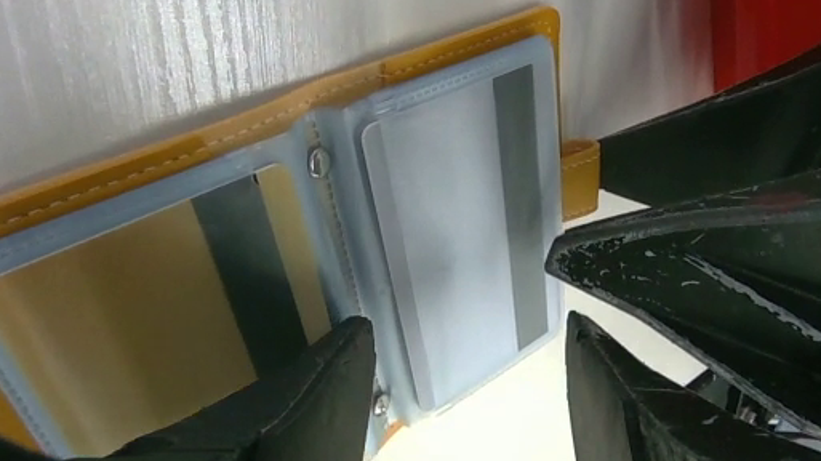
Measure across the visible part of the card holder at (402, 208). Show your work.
True size ≈ 13.3 cm
Opposite edges: (17, 412), (559, 190)
Size in pixels = √((559 − 17)² + (412 − 190)²) = 586 px
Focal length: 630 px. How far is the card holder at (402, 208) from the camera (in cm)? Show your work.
Distance = focal length × true size / size in pixels = 630 × 13.3 / 586 = 14.3 cm
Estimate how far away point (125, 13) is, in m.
0.101
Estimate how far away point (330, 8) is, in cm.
12.6
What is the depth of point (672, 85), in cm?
22.9
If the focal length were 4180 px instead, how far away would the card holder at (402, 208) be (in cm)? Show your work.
Distance = focal length × true size / size in pixels = 4180 × 13.3 / 586 = 94.9 cm
